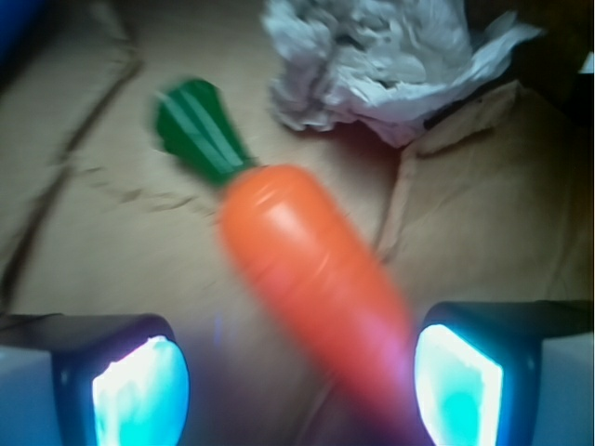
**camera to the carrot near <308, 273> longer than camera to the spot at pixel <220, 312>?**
no

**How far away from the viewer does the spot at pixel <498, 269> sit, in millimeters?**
84 millimeters from the camera.

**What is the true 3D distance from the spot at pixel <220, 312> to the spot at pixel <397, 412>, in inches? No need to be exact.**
I'd say 2 inches.

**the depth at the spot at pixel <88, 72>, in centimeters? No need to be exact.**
The camera is 10 centimeters from the spot at pixel <88, 72>.

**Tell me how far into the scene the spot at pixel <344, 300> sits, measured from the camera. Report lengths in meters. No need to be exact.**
It's about 0.07 meters away.

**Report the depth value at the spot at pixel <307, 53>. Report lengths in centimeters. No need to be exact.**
It's 7 centimeters away.

